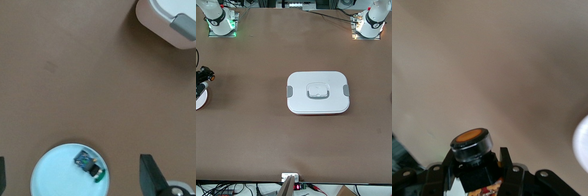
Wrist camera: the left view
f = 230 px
Prompt: is the gripper right of the blue plate seen at (56, 189)
Response: yes

Prompt: To aim the TCP right at the blue plate seen at (56, 189), is that up or down in the image? Tell me briefly.
Response: Down, in its own frame.

Prompt: Compute the distance along the gripper's forward axis from the finger tips to the blue plate seen at (56, 189). A rough figure will do. Tell me briefly.
Response: 14 inches.

